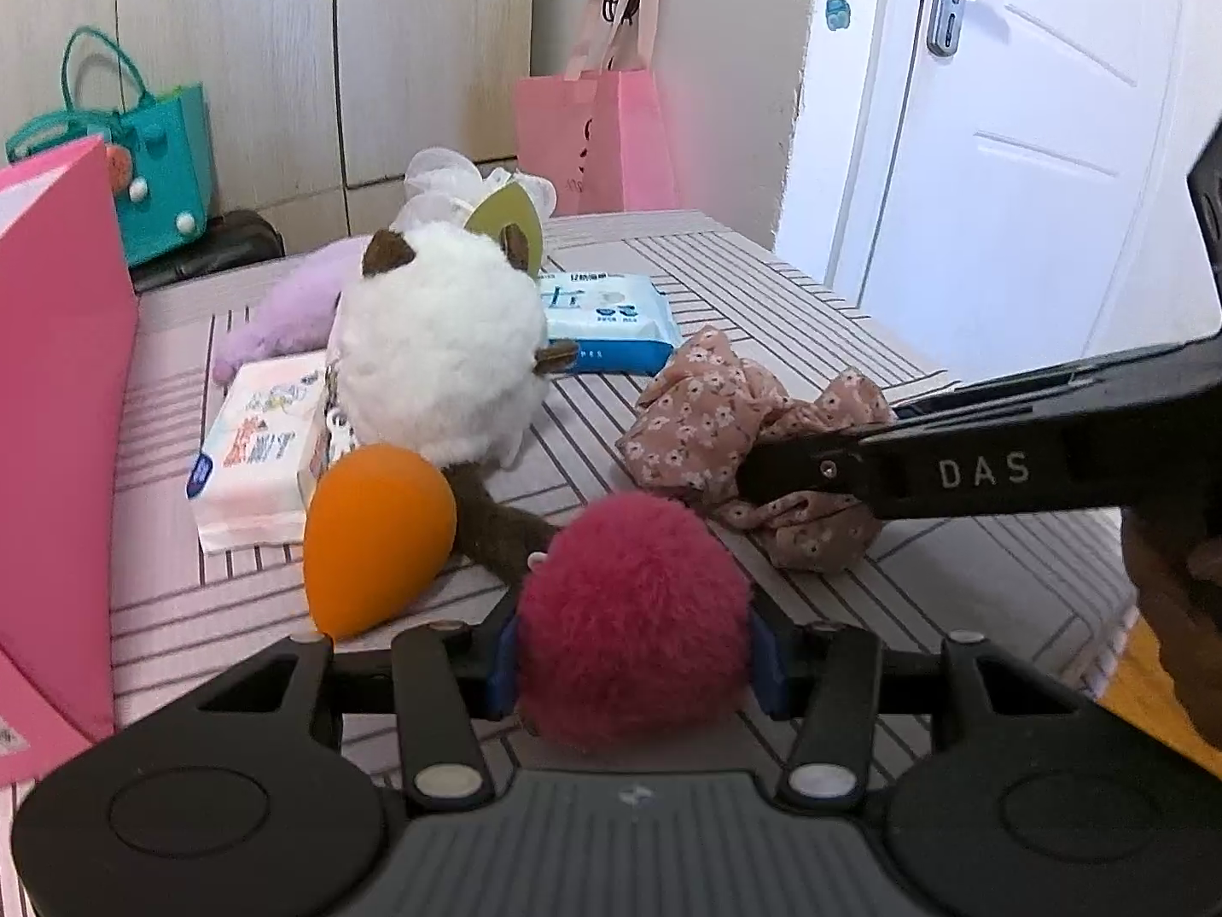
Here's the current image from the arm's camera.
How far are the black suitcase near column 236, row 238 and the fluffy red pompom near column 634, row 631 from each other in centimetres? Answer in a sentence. Going straight from the black suitcase near column 236, row 238 to the fluffy red pompom near column 634, row 631 covers 85.4 cm.
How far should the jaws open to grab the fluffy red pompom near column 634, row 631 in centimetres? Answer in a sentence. The fluffy red pompom near column 634, row 631 is approximately 4.8 cm in width.
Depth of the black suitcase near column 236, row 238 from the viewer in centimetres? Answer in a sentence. Looking through the camera, the black suitcase near column 236, row 238 is about 71.0 cm away.
